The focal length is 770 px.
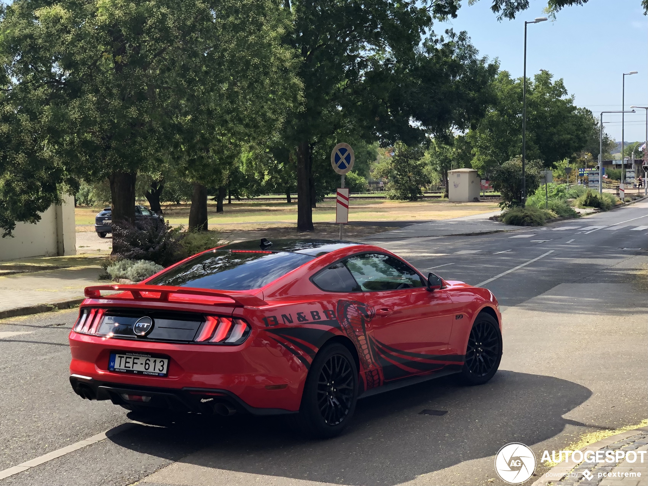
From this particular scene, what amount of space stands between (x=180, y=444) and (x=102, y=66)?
1700cm

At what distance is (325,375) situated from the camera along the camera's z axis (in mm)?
5449

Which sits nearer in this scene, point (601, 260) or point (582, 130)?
point (601, 260)

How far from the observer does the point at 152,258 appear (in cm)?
1777

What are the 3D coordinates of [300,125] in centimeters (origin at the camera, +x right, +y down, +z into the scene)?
(-99, -498, 3241)

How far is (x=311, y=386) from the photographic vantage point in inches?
208

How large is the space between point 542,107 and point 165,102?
5947 cm

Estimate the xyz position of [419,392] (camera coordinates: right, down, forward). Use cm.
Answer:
(88, 137, 706)

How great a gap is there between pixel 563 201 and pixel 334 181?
19.0 meters

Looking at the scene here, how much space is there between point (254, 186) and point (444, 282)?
61176 millimetres

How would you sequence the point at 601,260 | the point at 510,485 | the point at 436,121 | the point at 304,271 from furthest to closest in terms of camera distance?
the point at 436,121
the point at 601,260
the point at 304,271
the point at 510,485

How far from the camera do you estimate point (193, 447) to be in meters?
5.35

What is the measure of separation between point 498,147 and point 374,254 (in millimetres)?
70753

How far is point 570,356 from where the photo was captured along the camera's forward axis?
8.56 meters

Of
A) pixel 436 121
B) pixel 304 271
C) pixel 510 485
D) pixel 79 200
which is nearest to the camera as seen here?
pixel 510 485

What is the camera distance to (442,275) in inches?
651

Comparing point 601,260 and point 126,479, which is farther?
point 601,260

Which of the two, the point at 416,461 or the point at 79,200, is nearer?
the point at 416,461

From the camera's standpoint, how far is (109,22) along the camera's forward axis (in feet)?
62.6

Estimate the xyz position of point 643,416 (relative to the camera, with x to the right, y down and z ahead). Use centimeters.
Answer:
(253, 138, 608)

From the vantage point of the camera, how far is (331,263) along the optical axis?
6.00 metres

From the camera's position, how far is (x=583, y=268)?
1878 cm

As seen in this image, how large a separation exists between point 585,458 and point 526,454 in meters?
0.43
